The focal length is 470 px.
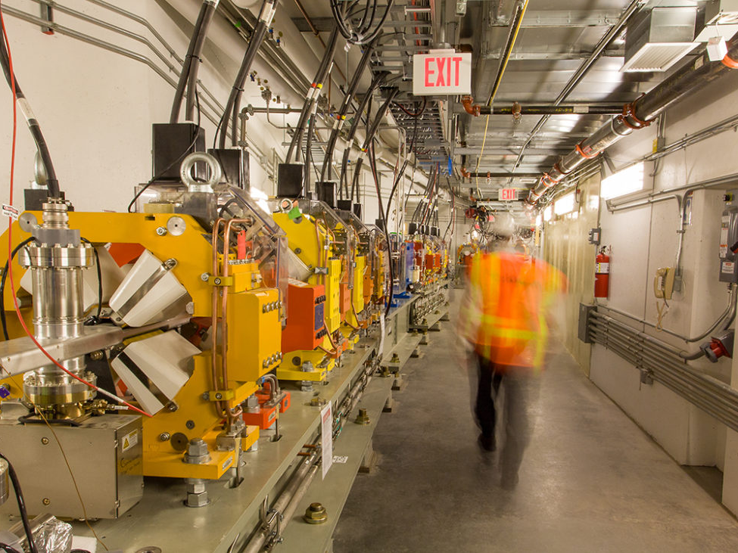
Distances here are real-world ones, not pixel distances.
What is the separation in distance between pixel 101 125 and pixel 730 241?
379 cm

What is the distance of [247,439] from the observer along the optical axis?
1329mm

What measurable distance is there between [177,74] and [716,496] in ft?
14.5

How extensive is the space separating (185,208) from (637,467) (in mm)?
3781

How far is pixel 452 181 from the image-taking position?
32.5 feet

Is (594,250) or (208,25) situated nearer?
(208,25)

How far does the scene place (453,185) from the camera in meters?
10.8

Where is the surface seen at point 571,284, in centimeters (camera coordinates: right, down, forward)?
(311, 13, 729)

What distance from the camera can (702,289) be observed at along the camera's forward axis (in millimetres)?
3392

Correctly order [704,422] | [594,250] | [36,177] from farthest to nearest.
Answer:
[594,250] → [704,422] → [36,177]

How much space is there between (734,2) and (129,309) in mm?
2852

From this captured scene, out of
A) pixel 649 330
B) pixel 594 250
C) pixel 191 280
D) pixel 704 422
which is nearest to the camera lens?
pixel 191 280

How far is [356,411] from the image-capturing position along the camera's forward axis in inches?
123

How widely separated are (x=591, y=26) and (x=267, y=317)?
291cm

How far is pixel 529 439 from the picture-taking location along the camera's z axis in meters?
3.96

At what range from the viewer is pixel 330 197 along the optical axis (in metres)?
2.85

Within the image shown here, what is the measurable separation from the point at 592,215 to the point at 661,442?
307cm

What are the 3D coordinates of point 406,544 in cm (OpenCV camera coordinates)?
(20, 148, 261)

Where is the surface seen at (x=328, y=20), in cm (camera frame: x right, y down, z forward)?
(-27, -166, 306)

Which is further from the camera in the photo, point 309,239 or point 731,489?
point 731,489

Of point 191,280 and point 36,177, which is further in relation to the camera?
point 36,177

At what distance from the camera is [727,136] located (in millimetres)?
3050

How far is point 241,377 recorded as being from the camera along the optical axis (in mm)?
1229
